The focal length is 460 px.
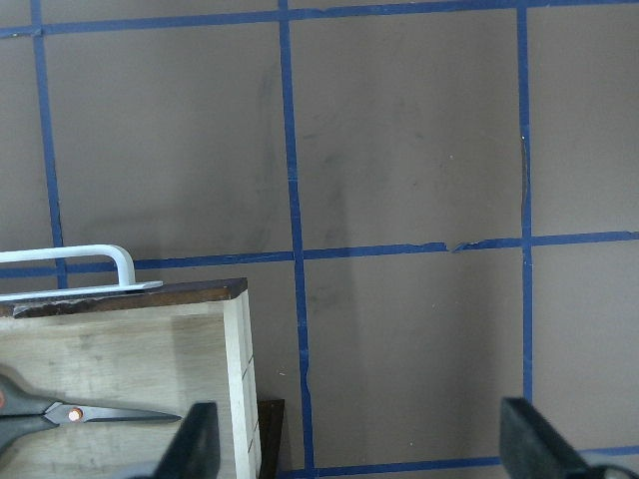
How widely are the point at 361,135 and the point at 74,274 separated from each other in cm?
33.0

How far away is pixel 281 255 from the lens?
0.479 metres

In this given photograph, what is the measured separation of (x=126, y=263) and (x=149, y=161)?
174mm

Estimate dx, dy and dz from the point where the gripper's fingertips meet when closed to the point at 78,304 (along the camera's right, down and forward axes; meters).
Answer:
(-0.170, -0.016, 0.138)

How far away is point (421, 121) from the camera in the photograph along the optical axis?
1.539 feet

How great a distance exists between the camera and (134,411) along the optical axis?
1.195ft

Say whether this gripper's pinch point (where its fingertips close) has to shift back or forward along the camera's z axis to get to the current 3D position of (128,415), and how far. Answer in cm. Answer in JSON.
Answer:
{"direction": "forward", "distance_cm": 20.5}

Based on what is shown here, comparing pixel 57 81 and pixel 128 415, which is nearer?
pixel 128 415

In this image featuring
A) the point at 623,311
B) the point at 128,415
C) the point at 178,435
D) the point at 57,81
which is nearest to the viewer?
the point at 178,435

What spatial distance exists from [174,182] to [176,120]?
0.062m

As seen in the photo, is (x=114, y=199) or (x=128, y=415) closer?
(x=128, y=415)

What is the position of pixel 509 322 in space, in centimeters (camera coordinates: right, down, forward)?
(19.6, 9.2, 49.1)

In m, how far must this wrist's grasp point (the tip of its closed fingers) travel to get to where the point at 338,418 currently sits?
0.363

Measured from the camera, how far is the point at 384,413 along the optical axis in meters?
0.497

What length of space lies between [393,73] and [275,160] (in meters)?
0.148

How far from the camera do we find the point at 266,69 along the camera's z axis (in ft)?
1.513

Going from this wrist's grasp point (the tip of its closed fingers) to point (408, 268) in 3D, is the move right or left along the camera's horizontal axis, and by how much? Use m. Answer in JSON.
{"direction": "right", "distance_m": 0.077}

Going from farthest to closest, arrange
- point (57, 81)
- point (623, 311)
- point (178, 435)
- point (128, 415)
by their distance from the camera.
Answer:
point (623, 311), point (57, 81), point (128, 415), point (178, 435)

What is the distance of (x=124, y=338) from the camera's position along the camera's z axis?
36.5 cm

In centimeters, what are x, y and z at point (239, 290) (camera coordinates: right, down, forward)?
(-6.2, 3.9, 33.5)

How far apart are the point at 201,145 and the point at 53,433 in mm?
284

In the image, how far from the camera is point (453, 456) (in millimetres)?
503

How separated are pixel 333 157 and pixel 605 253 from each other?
0.304 m

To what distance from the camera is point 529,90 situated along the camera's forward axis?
468mm

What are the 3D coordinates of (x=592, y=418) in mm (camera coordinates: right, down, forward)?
(293, 200, 503)

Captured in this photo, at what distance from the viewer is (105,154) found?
1.529ft
